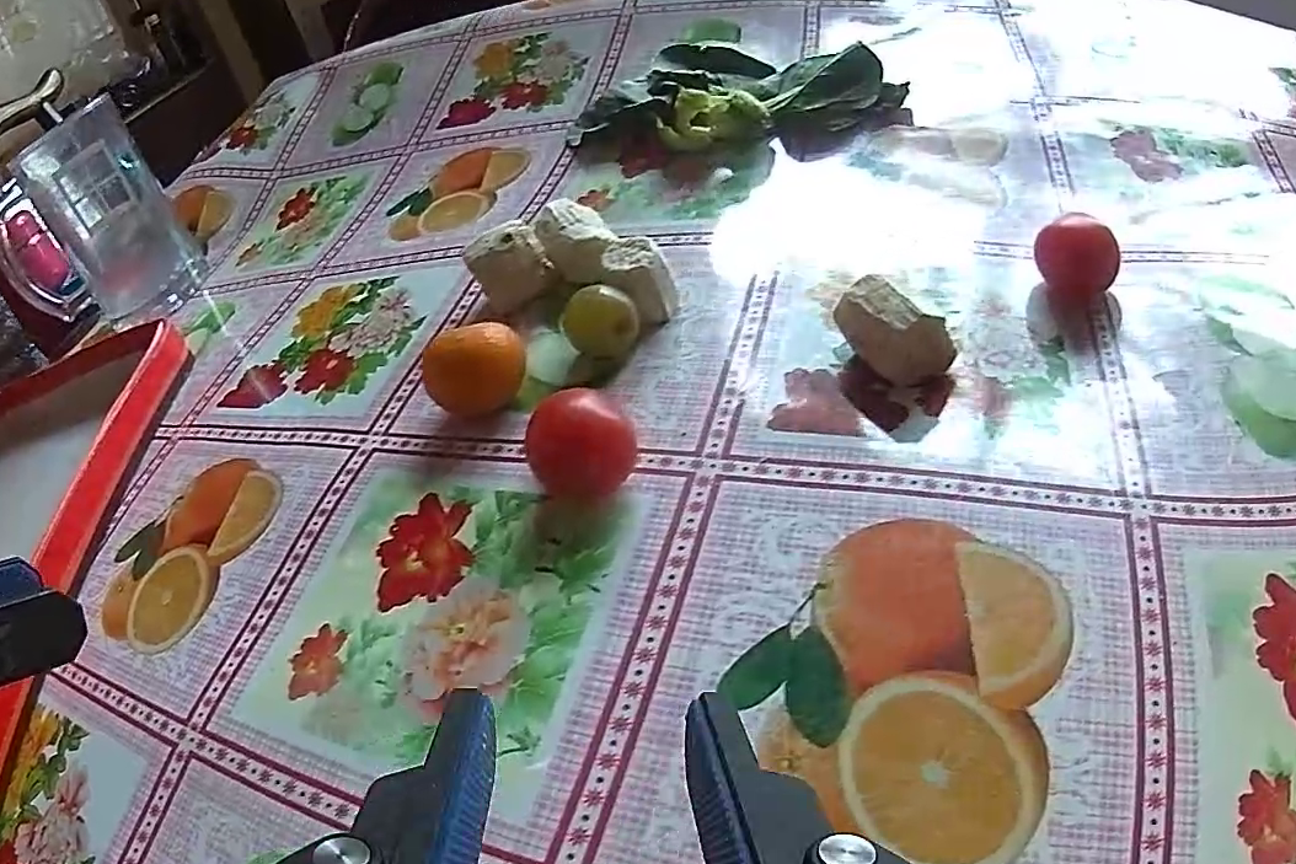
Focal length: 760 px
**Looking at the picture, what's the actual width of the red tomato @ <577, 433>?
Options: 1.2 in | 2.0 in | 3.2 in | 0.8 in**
1.2 in

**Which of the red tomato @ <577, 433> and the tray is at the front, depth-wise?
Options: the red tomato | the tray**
the red tomato

